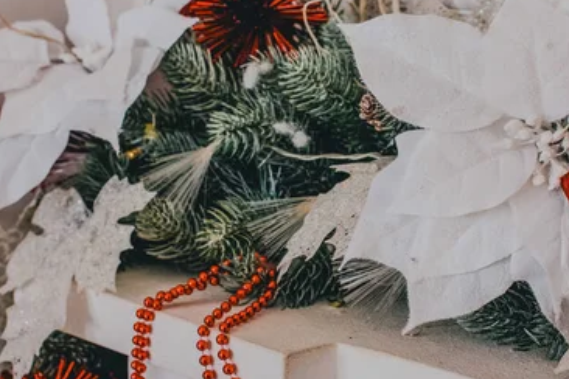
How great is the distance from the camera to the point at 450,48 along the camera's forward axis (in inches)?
23.4

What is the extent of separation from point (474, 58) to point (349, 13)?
22cm

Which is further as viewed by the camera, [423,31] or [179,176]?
[179,176]

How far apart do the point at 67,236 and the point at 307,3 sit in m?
0.27

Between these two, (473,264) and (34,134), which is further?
(34,134)

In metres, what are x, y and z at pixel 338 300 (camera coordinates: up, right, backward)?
(-0.08, 0.04, -0.73)

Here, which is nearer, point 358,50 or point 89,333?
point 358,50

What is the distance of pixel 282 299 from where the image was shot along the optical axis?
2.39ft

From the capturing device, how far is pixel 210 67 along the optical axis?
79cm

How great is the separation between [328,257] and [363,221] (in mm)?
102

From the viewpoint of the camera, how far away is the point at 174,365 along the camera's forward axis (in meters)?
0.72

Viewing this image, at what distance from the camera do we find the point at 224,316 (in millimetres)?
706

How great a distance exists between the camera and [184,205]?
2.51ft

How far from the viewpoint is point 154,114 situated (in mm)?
812

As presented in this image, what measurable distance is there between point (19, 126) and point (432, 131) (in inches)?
14.3

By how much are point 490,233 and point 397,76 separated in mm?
109

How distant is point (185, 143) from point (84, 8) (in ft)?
0.52

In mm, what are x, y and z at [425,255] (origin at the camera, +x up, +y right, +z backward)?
(-39, 84, -587)

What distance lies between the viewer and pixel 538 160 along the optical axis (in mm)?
583

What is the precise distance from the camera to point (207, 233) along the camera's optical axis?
736 mm

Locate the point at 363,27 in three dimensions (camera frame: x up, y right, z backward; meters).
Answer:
(0.10, 0.05, -0.60)
